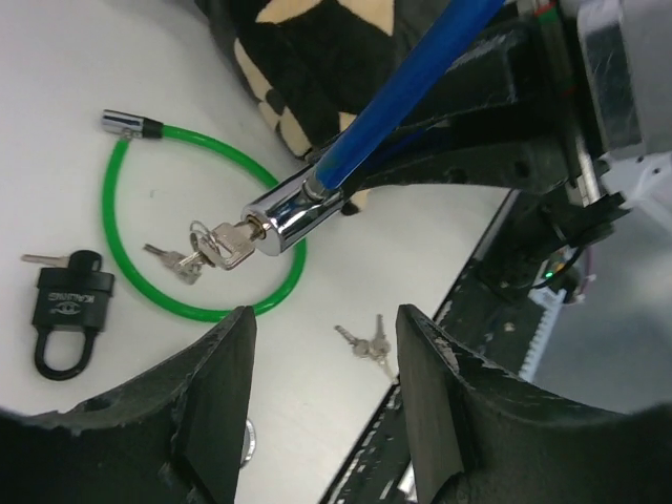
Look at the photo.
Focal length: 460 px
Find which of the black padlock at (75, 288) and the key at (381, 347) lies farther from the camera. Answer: the key
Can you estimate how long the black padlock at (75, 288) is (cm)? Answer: ~11.0 cm
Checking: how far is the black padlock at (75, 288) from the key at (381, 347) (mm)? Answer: ~286 mm
